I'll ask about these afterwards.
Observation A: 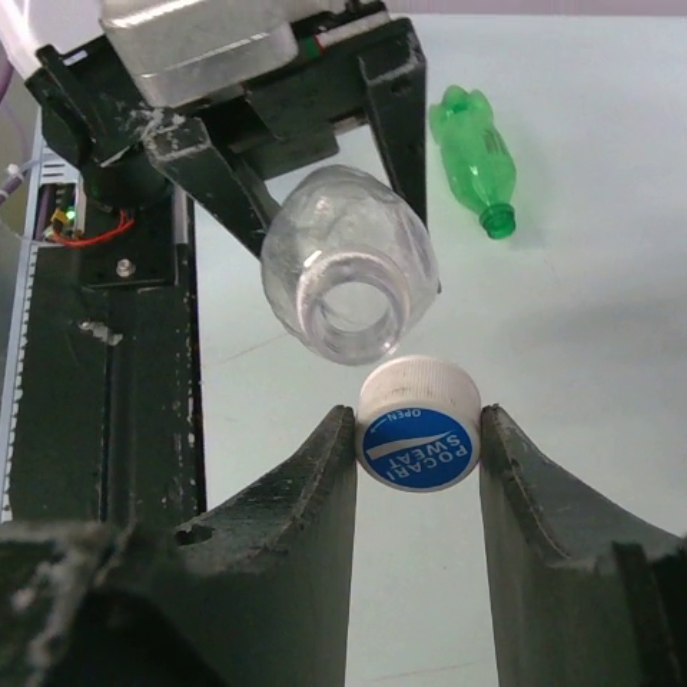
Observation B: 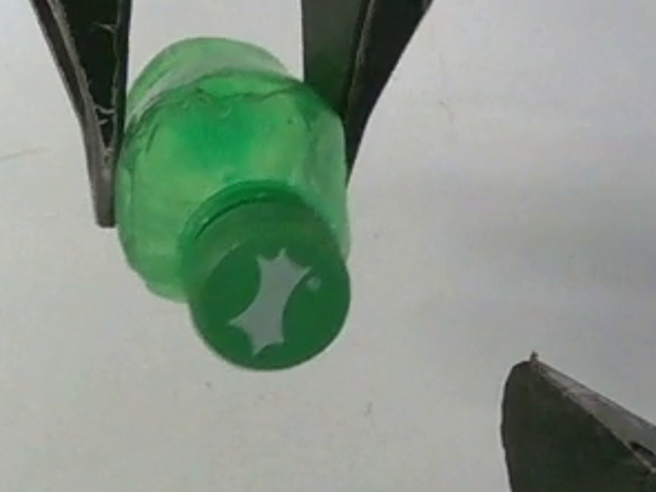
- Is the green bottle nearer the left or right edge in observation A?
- right
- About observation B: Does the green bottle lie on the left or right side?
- left
